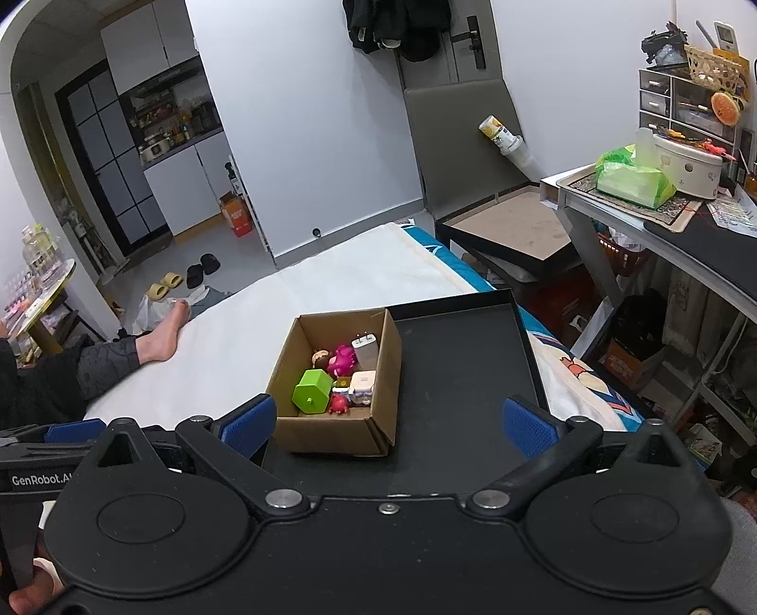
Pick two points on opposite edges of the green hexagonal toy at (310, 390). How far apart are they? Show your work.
Real size ≈ 4.7 cm
Opposite edges: (295, 385), (329, 396)
Apparent size = sqrt((329 - 295)^2 + (396 - 385)^2) = 36 px
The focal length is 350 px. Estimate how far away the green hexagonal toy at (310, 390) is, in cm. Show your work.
Depth = focal length * real size / apparent size = 350 * 4.7 / 36 = 45.7 cm
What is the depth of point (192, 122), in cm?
215.8
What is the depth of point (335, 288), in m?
0.71
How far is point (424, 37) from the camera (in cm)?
99.3
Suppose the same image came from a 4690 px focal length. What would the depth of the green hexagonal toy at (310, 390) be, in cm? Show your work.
Depth = focal length * real size / apparent size = 4690 * 4.7 / 36 = 612.3 cm
